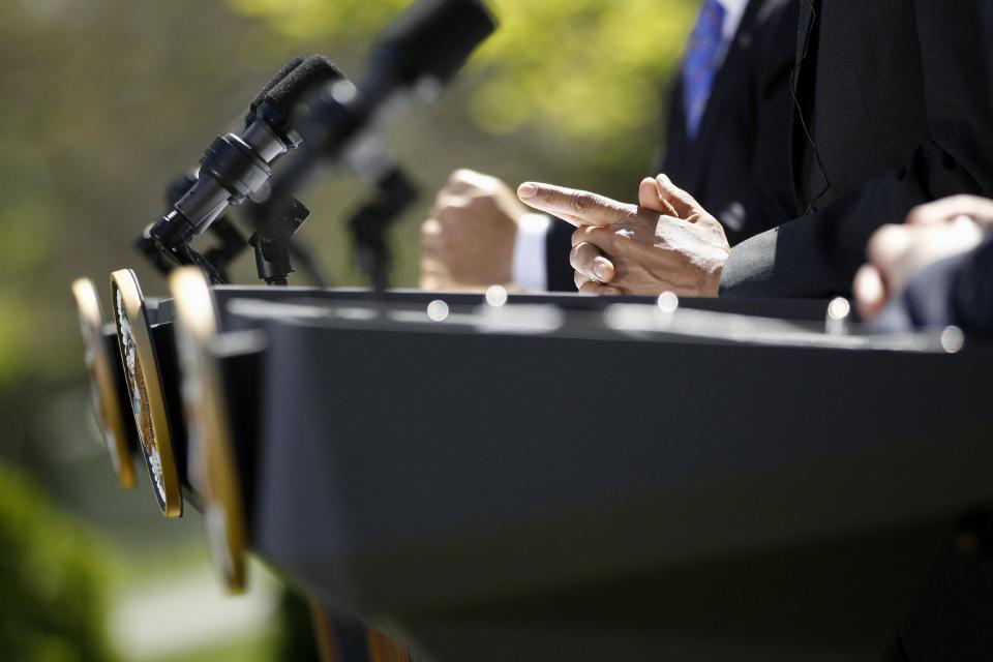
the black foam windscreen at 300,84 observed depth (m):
1.4
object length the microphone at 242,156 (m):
0.2
